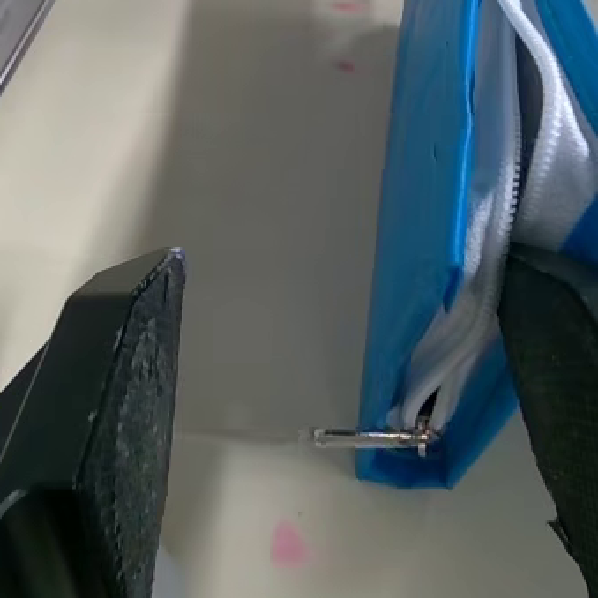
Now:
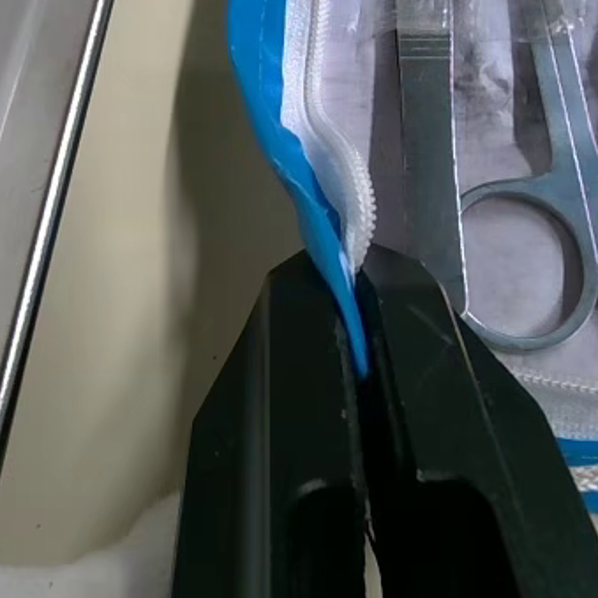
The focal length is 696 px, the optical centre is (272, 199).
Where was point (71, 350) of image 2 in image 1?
out of view
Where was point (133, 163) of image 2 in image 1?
out of view
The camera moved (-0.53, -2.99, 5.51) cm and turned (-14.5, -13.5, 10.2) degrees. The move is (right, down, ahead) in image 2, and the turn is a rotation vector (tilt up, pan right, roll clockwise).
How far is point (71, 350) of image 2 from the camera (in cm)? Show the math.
In image 1: out of view, so can't triangulate
Depth ≈ 11.2 cm
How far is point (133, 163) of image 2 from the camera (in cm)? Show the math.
In image 1: out of view, so can't triangulate
Depth ≈ 12.6 cm
